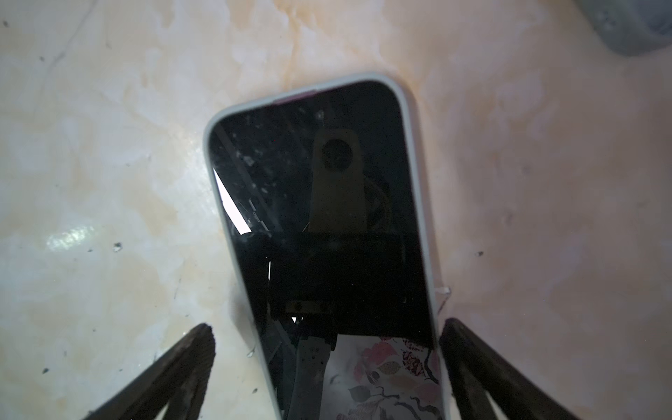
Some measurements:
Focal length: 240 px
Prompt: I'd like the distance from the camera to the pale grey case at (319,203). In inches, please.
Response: Roughly 3.6 in.

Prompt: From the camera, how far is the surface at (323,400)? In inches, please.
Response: Roughly 4.3 in.

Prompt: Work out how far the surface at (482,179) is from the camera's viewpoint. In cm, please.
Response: Roughly 9.4 cm.

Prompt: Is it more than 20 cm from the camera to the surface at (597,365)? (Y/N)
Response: N.

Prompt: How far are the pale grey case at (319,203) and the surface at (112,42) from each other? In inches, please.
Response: Roughly 4.0 in.

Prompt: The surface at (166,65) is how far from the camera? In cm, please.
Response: Roughly 9.2 cm.

